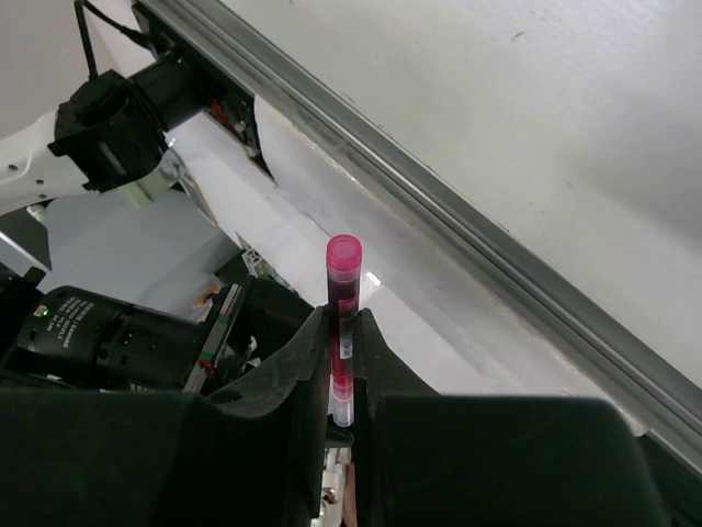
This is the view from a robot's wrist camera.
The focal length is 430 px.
estimated 3D distance, the spot at pixel (365,282) to the spot at pixel (133,243): 263 centimetres
estimated 3D distance, the spot at pixel (70,37) to the spot at pixel (490,63): 68 centimetres
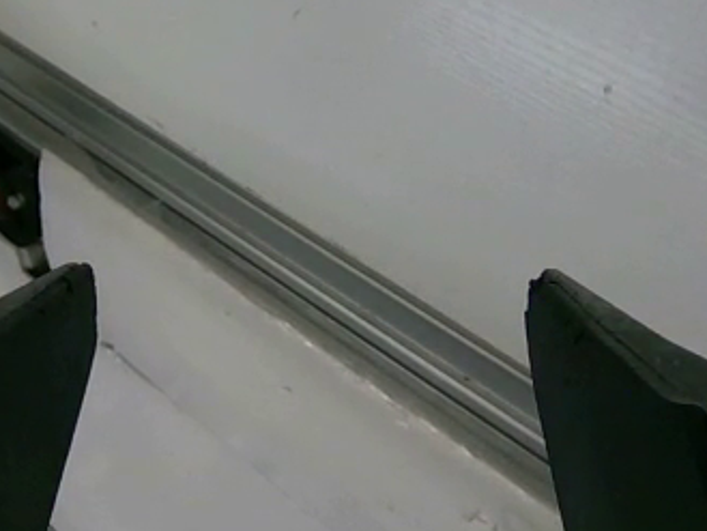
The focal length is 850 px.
estimated 3D distance, the spot at pixel (7,246) to the spot at pixel (518,252): 48 centimetres
estimated 3D distance, the spot at pixel (561,24) to the spot at pixel (495,241): 10 centimetres
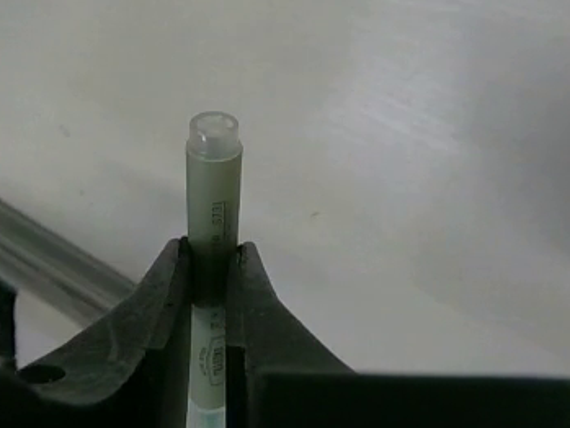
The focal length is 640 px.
estimated 3D distance, the spot at pixel (139,195) to the spot at pixel (196,286): 26 centimetres
estimated 3D distance, the spot at pixel (178,338) to the spot at pixel (414,36): 19 centimetres
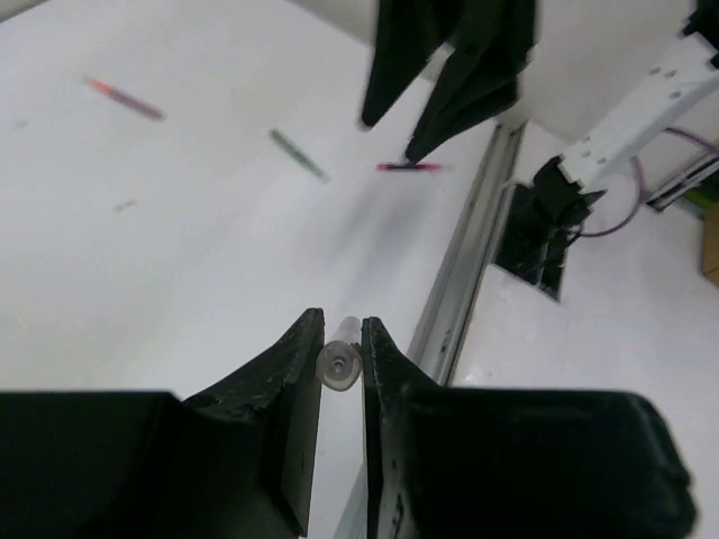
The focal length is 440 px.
estimated 3D distance, the spot at pixel (314,90) to the spot at pixel (19,72): 40 centimetres
estimated 3D distance, the spot at pixel (237,24) to the spot at pixel (200,268): 49 centimetres
